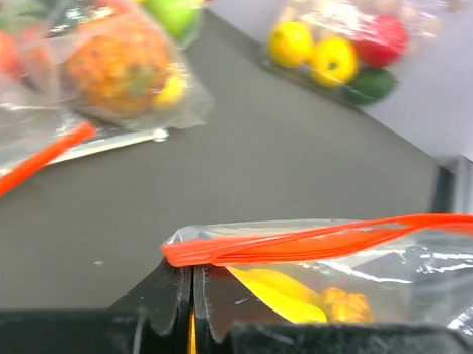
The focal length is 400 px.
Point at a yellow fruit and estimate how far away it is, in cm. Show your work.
Pixel: (292, 40)
Edges: (291, 22), (291, 67)
Span in pixels = 67 - 22 = 45 px
Actual span ≈ 6.8 cm
Distance from the camera = focal length * actual span / span in pixels = 400 * 6.8 / 45 = 60.4 cm
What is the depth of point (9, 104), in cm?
36.4
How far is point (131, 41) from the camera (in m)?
0.372
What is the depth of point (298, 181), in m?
0.521
